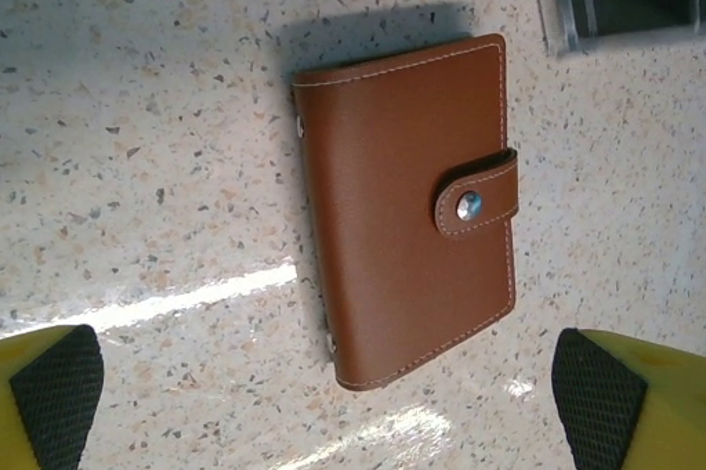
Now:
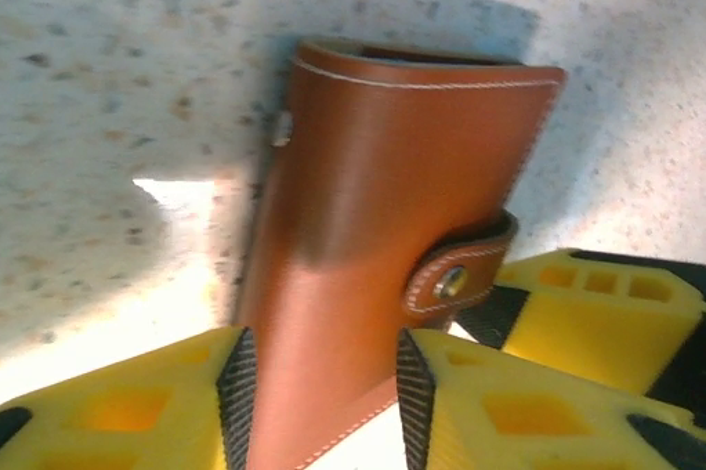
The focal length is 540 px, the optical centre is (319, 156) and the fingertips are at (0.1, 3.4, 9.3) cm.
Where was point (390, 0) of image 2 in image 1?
[401, 16]
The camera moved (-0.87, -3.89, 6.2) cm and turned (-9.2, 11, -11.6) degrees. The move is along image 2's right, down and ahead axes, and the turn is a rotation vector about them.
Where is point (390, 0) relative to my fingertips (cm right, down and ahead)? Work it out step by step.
Same point in image 1: (401, 16)
Lens distortion: small
With the camera's turn undone = (401, 16) rotated by (9.2, -11, 11.6) degrees = (335, -68)
Disparity in y = -68 − 0 = -68 px
Pixels from centre = -68 − 156 = -224 px
Depth = (focal length × move down − pixels from centre × move ahead) / disparity = (540 × (-3.89) − (-224) × 6.2) / (-68) = (-2100.6 − (-1388.8)) / (-68) = -711.8 / (-68) = 10.5 cm
Right of the camera = (x − centre x) × depth / focal length = (390 − 319) × 10.5 / 540 = 1.4 cm
Down from the camera = (y − centre y) × depth / focal length = (0 − 156) × 10.5 / 540 = -3.0 cm
From the fingertips = (right, down, depth) − fingertips = (1.4, -3.0, 10.5) − (0.1, 3.4, 9.3) = (1.3, -6.4, 1.2) cm
Between the fingers? no
